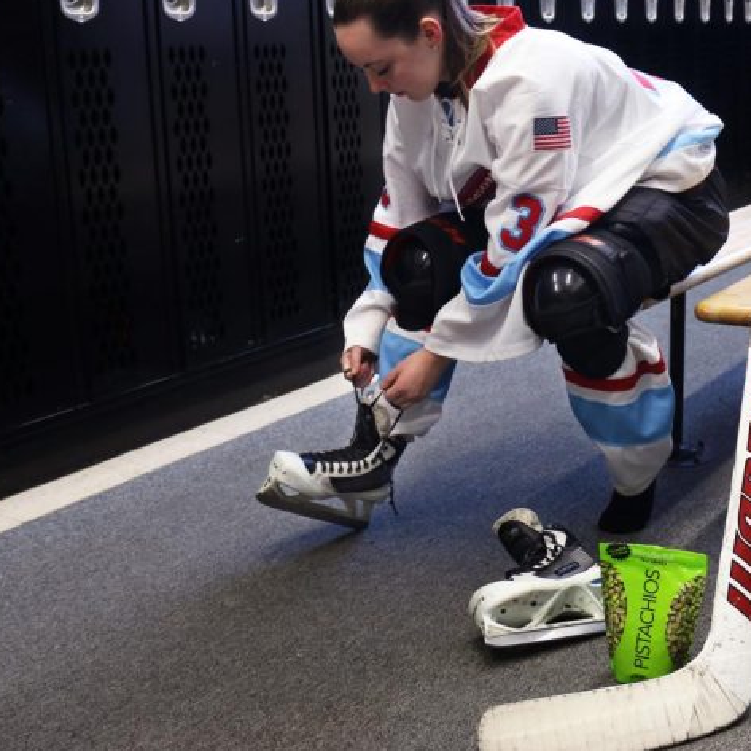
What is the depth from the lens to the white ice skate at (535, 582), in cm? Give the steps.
Edge pixels: (524, 507), (524, 646)
Physical size parallel to the image plane: about 21.2 cm
Apparent size = 646 - 507 = 139 px
Focal length: about 1200 px
Distance = focal length * physical size / apparent size = 1200 * 21.2 / 139 = 183.0 cm
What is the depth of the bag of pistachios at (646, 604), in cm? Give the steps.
Edge pixels: (640, 543), (640, 681)
Physical size parallel to the image plane: about 18.7 cm
Apparent size = 681 - 543 = 138 px
Distance = focal length * physical size / apparent size = 1200 * 18.7 / 138 = 162.6 cm
